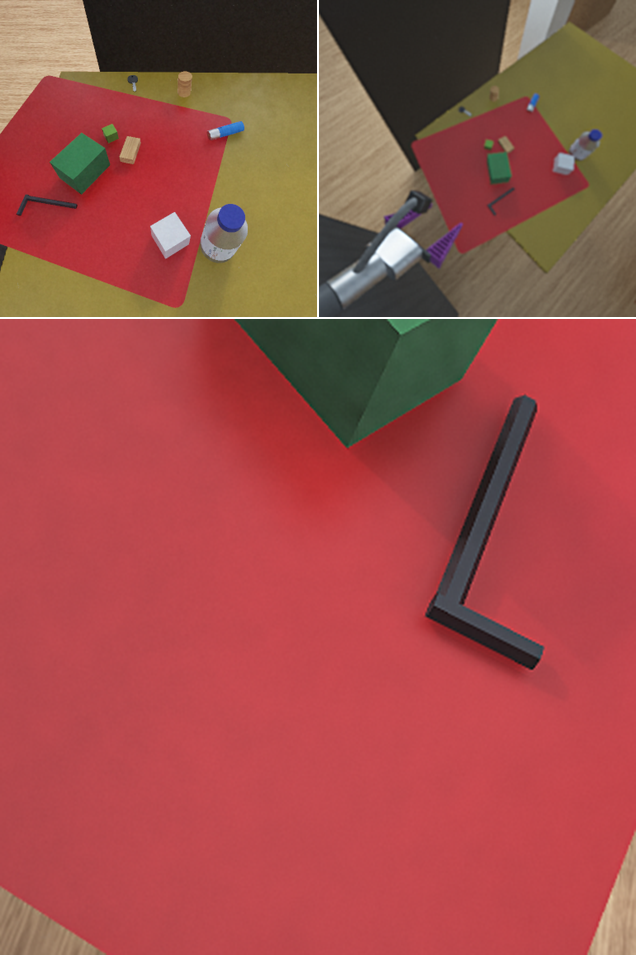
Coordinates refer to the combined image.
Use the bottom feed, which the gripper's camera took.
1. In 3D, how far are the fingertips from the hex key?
about 17.2 cm
